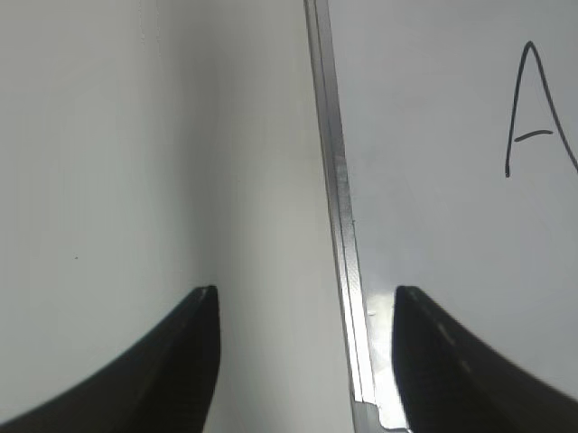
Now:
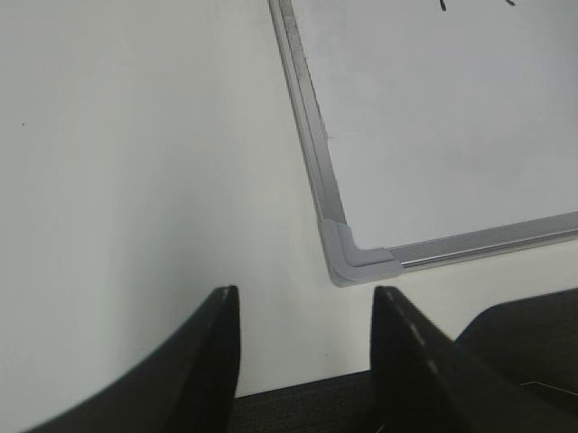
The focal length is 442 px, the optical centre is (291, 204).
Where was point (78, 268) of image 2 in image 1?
out of view
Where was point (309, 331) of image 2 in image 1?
out of view
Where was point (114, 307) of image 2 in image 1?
out of view
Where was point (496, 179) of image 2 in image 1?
hidden
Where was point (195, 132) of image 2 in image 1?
hidden
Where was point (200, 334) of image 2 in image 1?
on the gripper
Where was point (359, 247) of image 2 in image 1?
out of view
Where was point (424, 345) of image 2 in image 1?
on the gripper
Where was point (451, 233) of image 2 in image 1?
out of view
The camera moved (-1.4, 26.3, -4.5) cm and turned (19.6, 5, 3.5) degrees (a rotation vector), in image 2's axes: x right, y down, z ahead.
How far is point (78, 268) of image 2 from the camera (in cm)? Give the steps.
Same point in image 1: out of view, so can't triangulate
Estimated depth ~ 30.8 cm
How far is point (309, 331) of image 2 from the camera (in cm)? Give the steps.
Same point in image 1: out of view, so can't triangulate
Estimated depth ~ 28.8 cm
